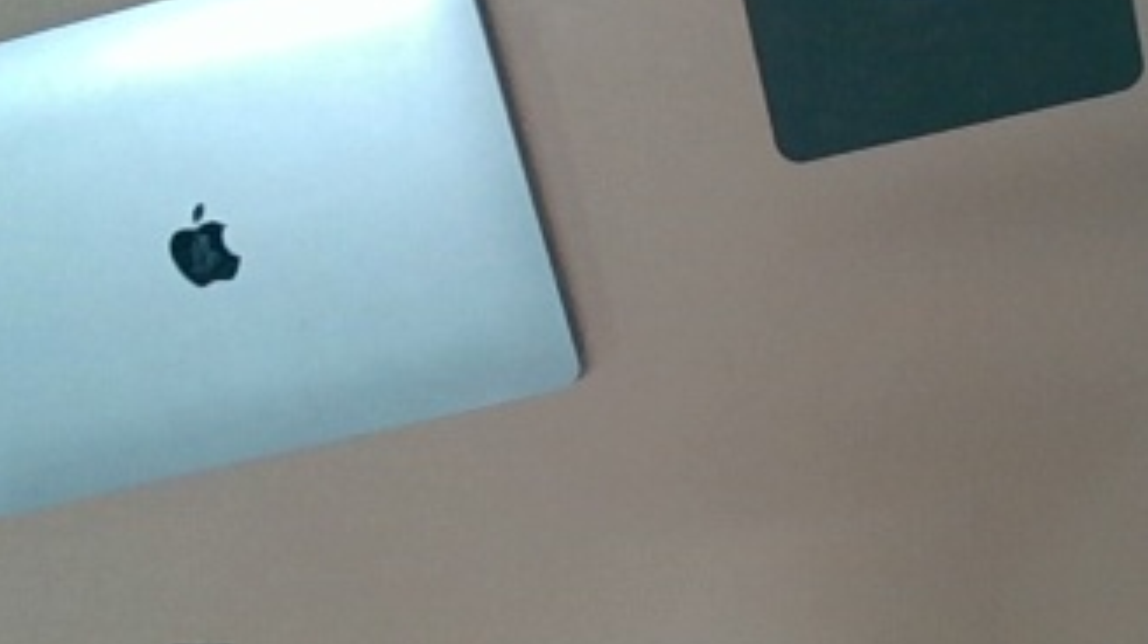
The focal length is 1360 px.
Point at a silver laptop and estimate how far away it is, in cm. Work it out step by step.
Position in the image: (208, 229)
Opposite edges: (133, 8), (252, 458)
Apparent size = √((252 - 133)² + (458 - 8)²) = 465 px
Physical size ≈ 21.2 cm
Depth = focal length · physical size / apparent size = 1360 · 21.2 / 465 = 62.0 cm
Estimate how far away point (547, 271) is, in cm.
61.1
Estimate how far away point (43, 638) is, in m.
0.66
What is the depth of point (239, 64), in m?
0.59
